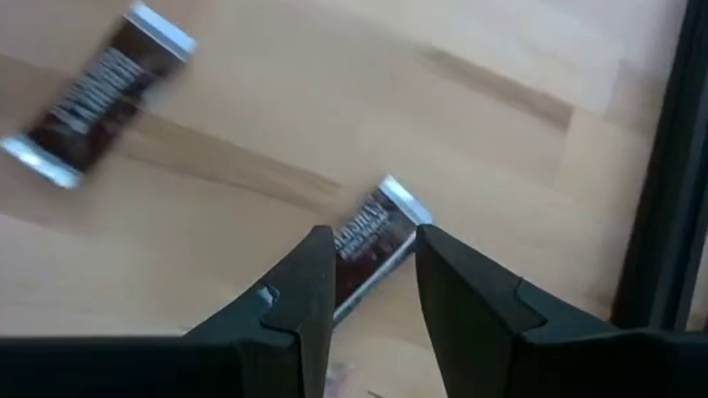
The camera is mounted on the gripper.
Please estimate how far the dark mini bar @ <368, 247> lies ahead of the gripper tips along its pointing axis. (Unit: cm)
6.8 cm
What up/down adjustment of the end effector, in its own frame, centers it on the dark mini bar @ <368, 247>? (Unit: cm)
3.9 cm down
